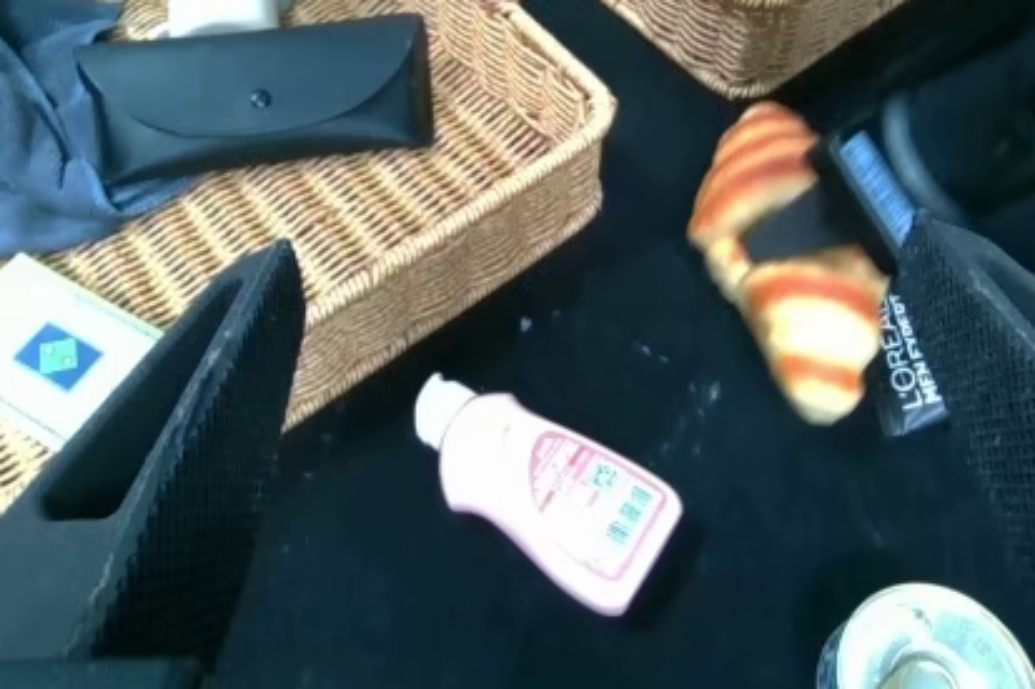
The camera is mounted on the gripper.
**What's the span of the bottle located at <587, 512> along its longest direction (centimeters)? Answer in JSON.**
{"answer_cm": 10.9}

**Teleop here, how wide is the bottle located at <587, 512> so I can set the jaws (centimeters)? Answer in JSON.**
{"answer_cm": 4.5}

**Estimate the distance that separates the can located at <920, 657> and the bottle located at <587, 512>. [centimeters] Answer in JSON.**
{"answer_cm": 12.2}

